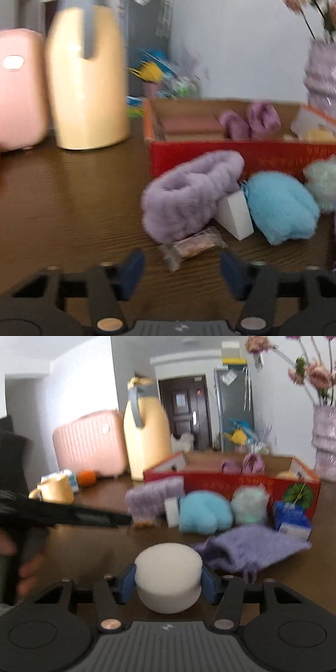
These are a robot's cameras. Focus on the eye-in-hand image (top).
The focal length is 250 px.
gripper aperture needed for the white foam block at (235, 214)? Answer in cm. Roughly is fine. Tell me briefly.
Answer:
About 3 cm.
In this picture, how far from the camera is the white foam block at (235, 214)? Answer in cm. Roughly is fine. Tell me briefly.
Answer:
It's about 22 cm away.
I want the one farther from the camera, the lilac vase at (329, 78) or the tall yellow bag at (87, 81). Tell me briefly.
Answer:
It would be the lilac vase.
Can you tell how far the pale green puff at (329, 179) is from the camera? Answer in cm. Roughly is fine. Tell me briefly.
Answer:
Depth: 23 cm.
